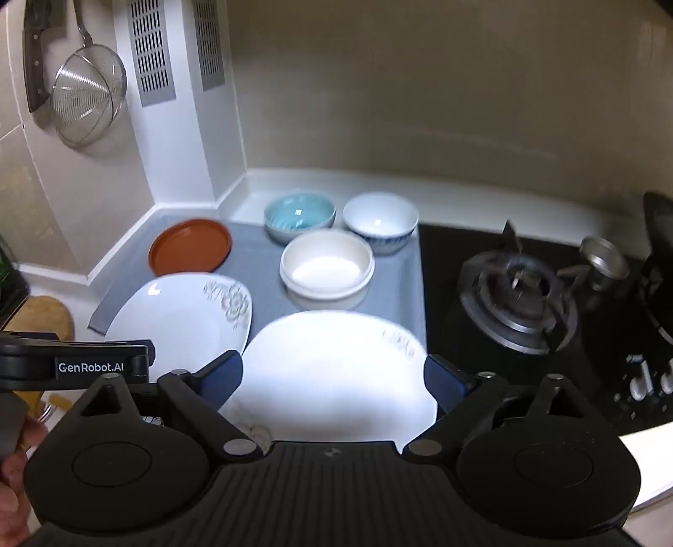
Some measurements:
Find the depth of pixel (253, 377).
I'd estimate 0.335 meters.
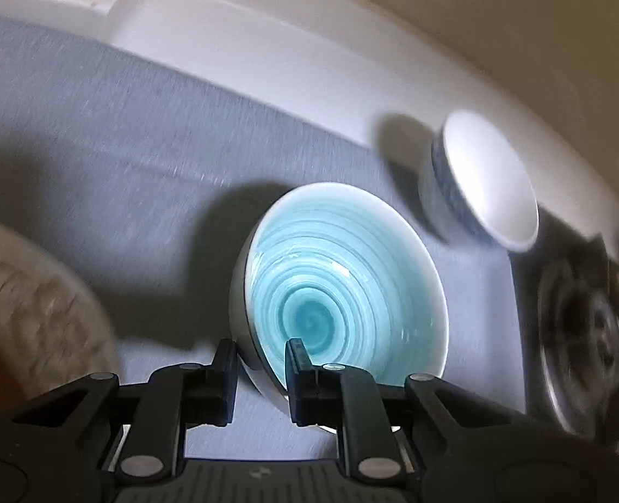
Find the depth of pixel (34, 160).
I'd estimate 0.184 meters.
